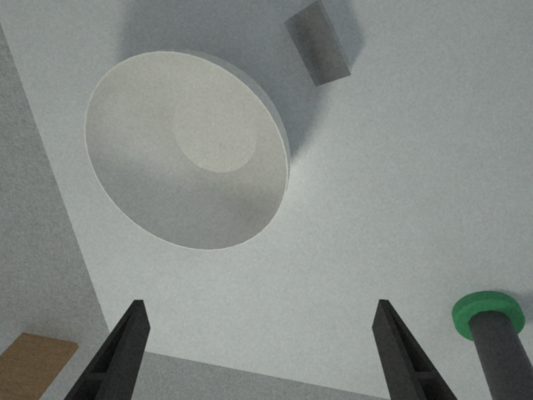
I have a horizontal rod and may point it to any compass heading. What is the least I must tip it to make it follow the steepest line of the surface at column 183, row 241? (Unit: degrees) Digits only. 88
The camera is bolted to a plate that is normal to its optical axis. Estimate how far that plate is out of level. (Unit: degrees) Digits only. 33
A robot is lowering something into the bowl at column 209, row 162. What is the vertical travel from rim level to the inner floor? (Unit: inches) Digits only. 4
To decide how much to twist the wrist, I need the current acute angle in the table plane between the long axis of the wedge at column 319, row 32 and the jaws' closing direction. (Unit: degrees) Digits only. 59
